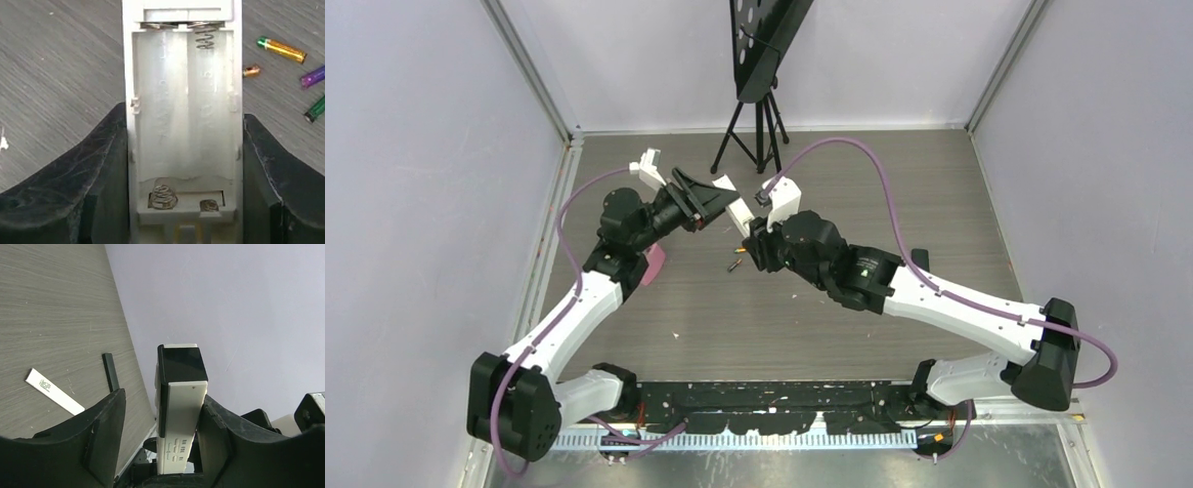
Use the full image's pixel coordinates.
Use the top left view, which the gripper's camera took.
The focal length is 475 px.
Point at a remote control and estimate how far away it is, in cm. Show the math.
Location: (181, 79)
Opposite edges: (122, 30), (241, 29)
Span in the image = sqrt((241 - 122)**2 + (30 - 29)**2) = 119 px
Physical span ~ 3.1 cm
Distance from the camera = focal length * physical span / span in the image = 475 * 3.1 / 119 = 12.4 cm
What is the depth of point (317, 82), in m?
0.40
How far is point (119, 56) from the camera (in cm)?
43.0
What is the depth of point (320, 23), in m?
0.42
